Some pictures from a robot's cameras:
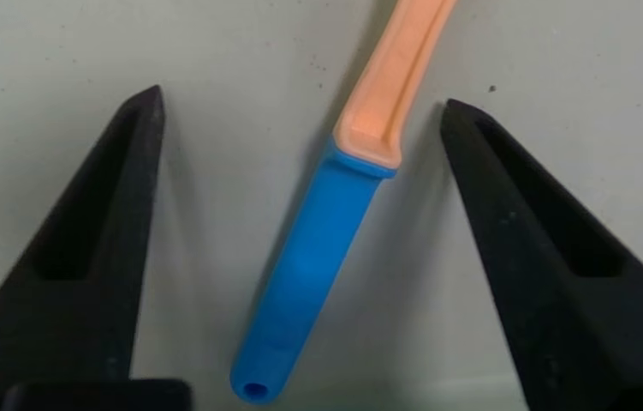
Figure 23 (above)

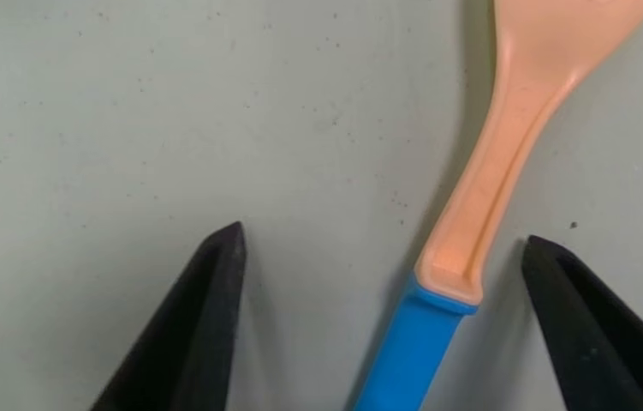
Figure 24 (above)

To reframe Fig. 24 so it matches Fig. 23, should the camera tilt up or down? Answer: down
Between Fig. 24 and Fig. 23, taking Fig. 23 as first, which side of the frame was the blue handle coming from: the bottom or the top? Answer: the top
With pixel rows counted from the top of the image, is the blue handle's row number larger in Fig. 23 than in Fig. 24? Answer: no
